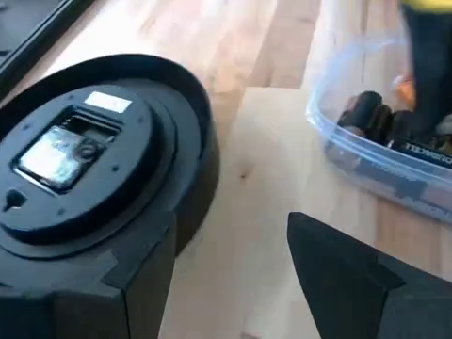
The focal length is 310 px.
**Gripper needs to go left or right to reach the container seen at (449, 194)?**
Right, no doubt.

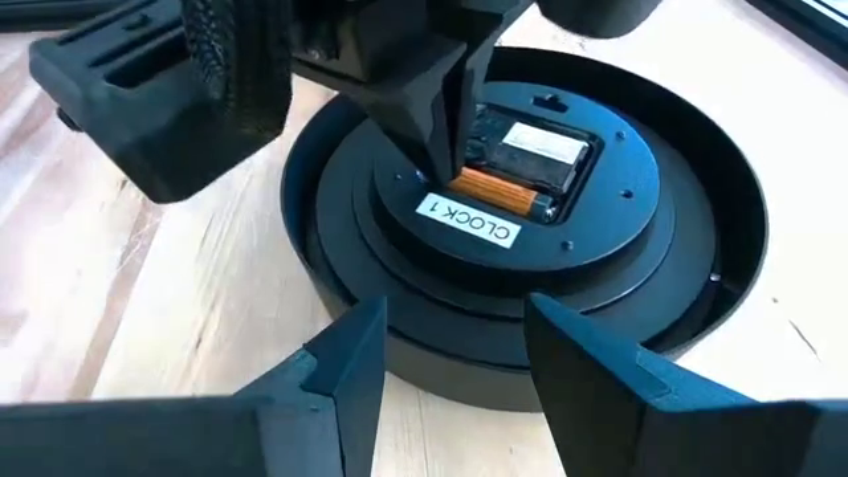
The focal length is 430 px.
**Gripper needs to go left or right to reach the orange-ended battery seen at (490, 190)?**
Right, no doubt.

